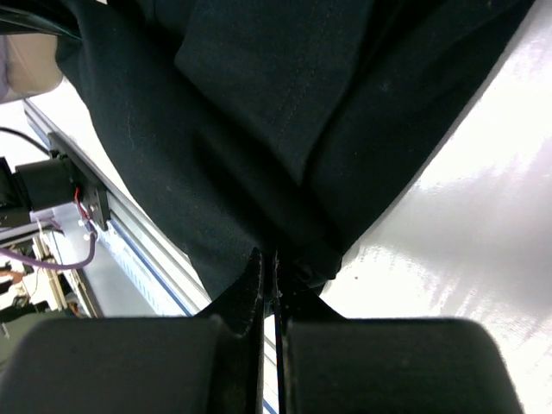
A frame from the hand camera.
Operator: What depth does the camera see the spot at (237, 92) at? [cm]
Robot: I'd say 15 centimetres.
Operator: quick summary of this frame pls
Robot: A wrist camera view shows a dark gripper at a bunched-up piece of black fabric on a glossy pale surface, with some equipment and cables off to the left.
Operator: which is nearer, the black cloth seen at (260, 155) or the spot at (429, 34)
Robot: The spot at (429, 34) sits closer.
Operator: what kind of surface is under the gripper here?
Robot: It's a shiny white or pale grey tabletop.
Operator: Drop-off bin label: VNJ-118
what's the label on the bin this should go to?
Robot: The drop-off bin label is VNJ-118.
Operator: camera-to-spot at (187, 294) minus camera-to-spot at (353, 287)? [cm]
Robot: By about 15 centimetres.
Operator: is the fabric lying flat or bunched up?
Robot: bunched up, with loose folds
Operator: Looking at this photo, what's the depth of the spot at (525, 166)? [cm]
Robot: 9 centimetres or so.
